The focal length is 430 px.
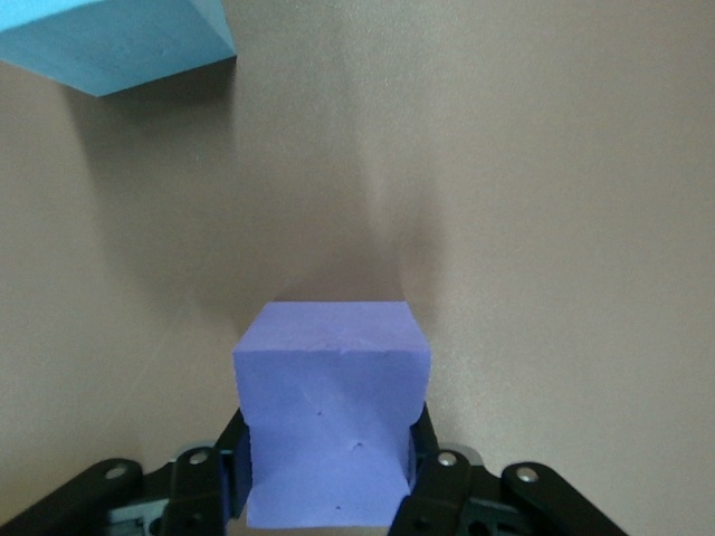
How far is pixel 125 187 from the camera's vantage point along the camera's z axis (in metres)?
0.180

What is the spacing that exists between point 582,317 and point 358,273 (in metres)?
0.101

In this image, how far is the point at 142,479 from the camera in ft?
0.361

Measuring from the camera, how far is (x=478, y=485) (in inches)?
4.35

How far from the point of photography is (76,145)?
0.177 meters

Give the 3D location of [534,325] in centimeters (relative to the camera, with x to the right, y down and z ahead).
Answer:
(7.6, 2.3, 19.0)

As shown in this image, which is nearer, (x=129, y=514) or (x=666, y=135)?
(x=129, y=514)

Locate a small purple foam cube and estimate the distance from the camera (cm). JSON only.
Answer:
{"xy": [332, 414], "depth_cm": 13.1}

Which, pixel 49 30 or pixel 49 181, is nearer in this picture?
pixel 49 30

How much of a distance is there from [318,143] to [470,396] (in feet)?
0.425

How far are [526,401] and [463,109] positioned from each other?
13.1cm

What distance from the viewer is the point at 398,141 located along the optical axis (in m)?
0.177

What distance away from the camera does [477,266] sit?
0.186 metres

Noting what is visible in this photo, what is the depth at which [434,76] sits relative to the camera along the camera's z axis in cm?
17.3

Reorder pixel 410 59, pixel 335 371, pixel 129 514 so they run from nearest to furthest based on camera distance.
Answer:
pixel 129 514
pixel 335 371
pixel 410 59

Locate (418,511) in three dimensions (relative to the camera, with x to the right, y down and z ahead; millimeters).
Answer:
(12, 49, 88)

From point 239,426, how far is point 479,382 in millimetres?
109

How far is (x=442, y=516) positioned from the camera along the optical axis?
8.6cm
